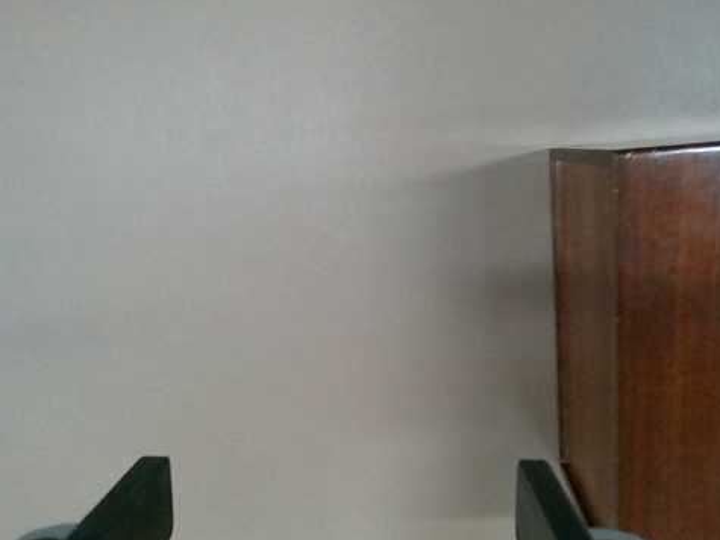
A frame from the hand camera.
Would you say the dark wooden box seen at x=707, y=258 is left or right of the gripper?
Answer:
Right.
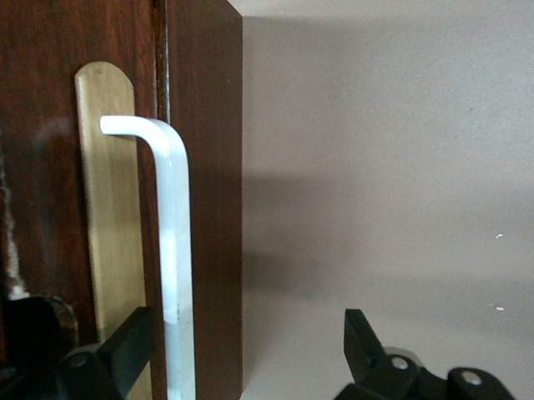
Would you say the white bar handle is left or right of the gripper?
Answer:
Left.
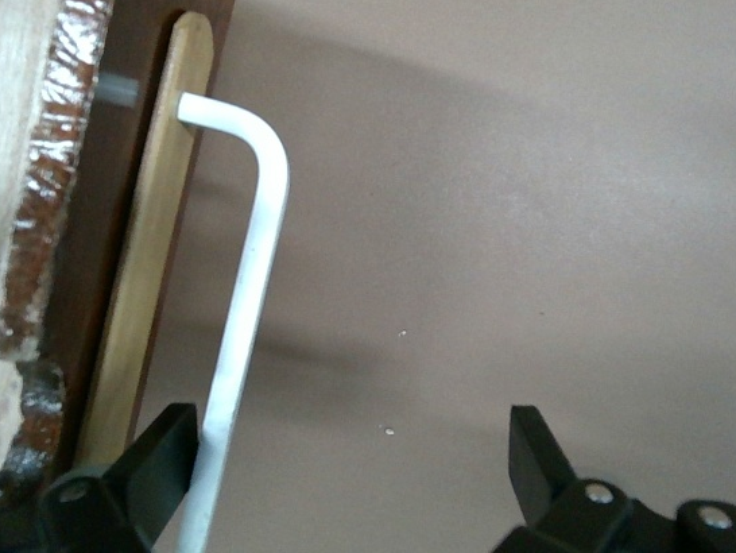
Would you say the white bar handle is left or right of the gripper?
Answer:
Left.
